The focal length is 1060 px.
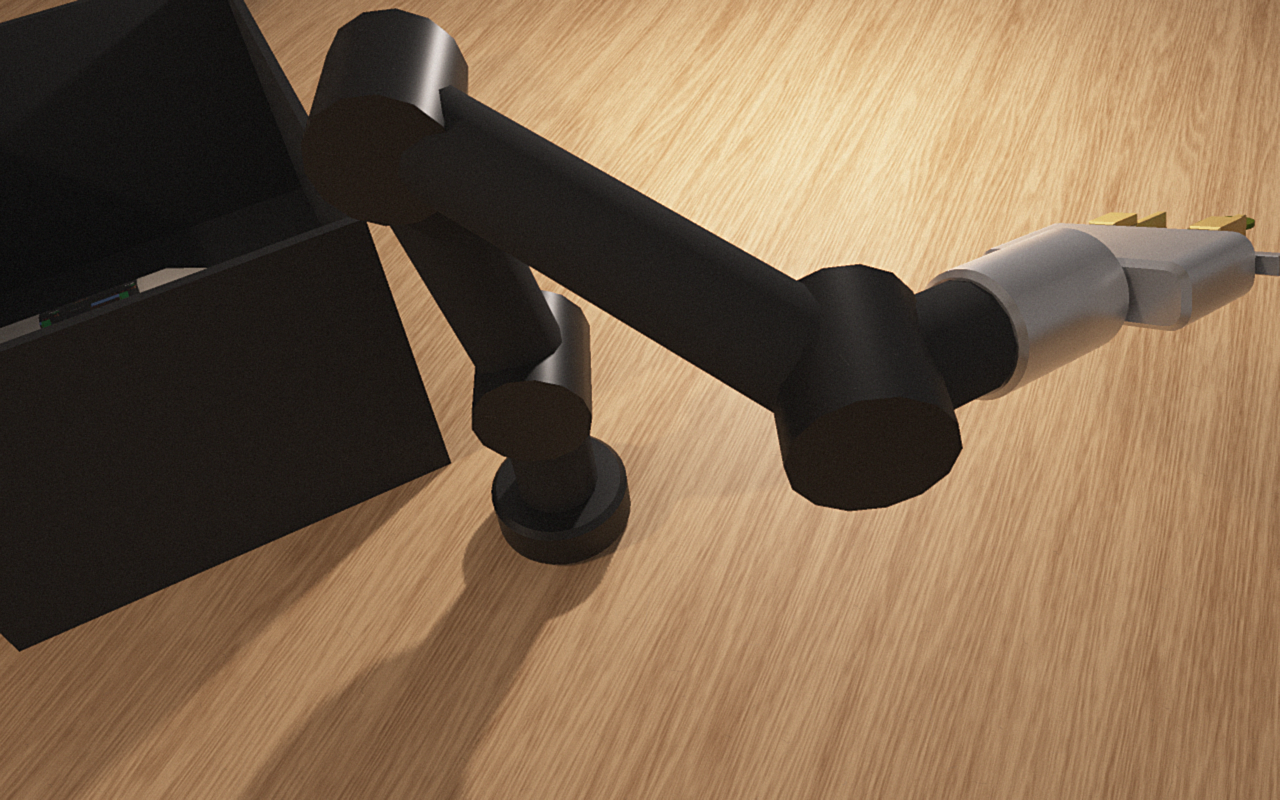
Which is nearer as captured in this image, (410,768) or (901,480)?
(901,480)

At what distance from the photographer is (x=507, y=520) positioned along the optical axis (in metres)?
0.68

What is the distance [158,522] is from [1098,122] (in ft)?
2.78

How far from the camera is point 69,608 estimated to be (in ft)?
2.23

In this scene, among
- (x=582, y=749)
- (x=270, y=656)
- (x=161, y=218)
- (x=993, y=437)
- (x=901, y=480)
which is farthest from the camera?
(x=161, y=218)

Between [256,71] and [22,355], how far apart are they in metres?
0.44

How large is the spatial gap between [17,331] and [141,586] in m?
0.25

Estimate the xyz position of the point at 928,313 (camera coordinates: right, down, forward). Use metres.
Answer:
(0.118, -0.035, 0.432)

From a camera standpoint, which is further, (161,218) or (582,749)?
(161,218)

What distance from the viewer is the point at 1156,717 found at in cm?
58.7

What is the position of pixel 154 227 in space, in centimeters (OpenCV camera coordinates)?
(-44.0, -15.6, 96.0)

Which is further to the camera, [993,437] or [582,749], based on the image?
[993,437]

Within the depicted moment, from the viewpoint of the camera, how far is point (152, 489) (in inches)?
25.56

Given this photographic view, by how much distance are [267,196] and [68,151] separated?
0.553 ft

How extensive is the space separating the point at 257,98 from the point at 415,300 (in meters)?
0.24

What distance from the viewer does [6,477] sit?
596 mm

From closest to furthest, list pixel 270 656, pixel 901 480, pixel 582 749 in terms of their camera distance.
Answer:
pixel 901 480 < pixel 582 749 < pixel 270 656

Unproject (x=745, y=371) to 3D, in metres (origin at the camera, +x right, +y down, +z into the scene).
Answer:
(0.042, -0.011, 0.424)

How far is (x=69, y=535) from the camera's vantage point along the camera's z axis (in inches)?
25.30

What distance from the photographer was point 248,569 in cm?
71.1

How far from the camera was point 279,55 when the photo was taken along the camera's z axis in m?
1.19

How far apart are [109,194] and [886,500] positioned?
780 mm

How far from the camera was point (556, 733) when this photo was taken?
0.61 meters
